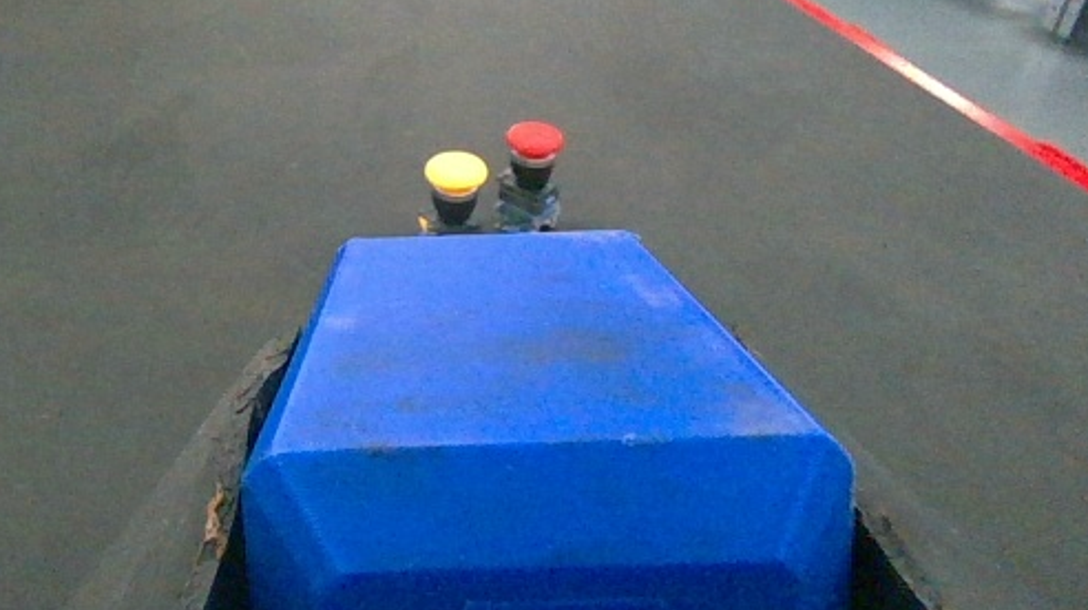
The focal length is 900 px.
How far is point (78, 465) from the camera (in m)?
0.459
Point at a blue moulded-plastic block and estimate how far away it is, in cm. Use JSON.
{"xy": [542, 480], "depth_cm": 6.5}
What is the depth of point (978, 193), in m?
0.716
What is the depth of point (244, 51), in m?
0.894
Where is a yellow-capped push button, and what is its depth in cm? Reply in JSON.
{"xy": [458, 188], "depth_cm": 55.5}
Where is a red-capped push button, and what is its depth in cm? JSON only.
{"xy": [534, 166], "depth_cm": 59.9}
